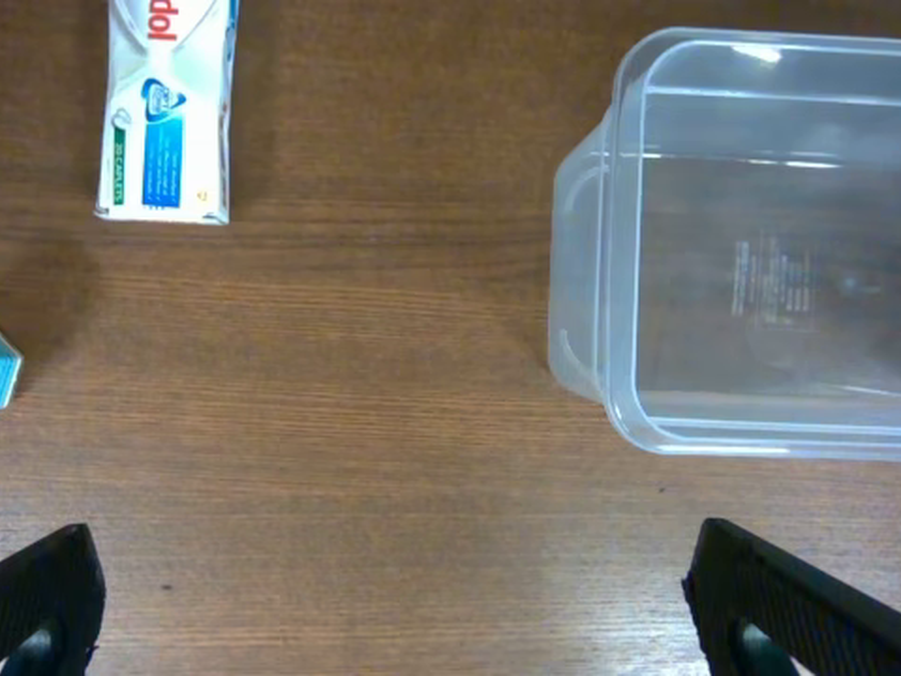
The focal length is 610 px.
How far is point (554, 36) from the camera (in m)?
0.287
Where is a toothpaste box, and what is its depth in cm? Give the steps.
Pixel: (164, 166)
Endpoints: (108, 107), (228, 112)
Apparent span = sqrt((228 - 108)^2 + (112 - 107)^2) = 120 px
Real span: about 4.6 cm
Distance from the camera = focal length * real span / apparent span = 610 * 4.6 / 120 = 23.4 cm
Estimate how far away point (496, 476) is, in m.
0.286
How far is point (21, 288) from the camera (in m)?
0.269
